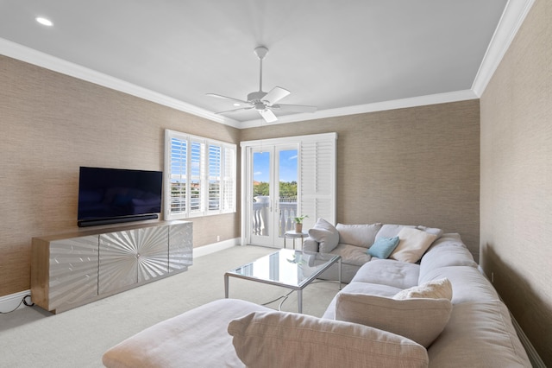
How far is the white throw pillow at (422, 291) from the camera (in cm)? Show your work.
Endpoints: (392, 296), (452, 297)
Physical span ~ 29.1 cm
Span in pixels = sqrt((452 - 392)**2 + (297 - 296)**2) = 60 px
Focal length ~ 280 px
Distance from the camera = focal length * physical span / span in pixels = 280 * 29.1 / 60 = 135.8 cm
